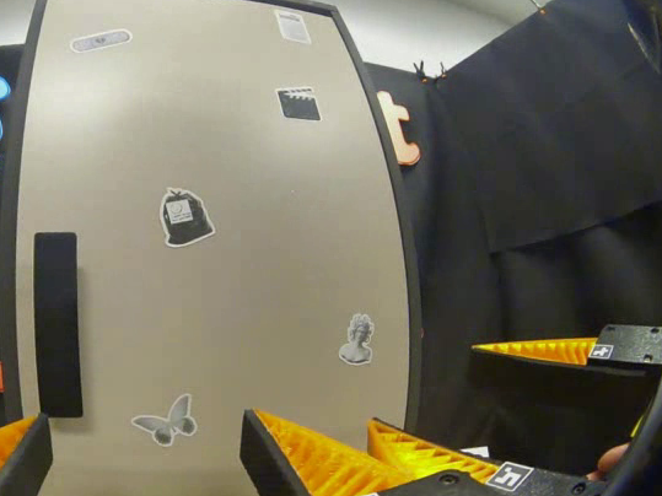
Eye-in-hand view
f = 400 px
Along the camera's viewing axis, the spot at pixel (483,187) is 1203 millimeters out.
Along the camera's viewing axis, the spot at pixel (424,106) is 1306 millimeters out.
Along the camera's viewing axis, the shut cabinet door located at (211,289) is 295 millimeters out.
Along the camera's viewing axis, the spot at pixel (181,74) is 321 millimeters out.
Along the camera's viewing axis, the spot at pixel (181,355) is 271 millimeters out.
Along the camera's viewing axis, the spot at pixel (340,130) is 398 millimeters out.
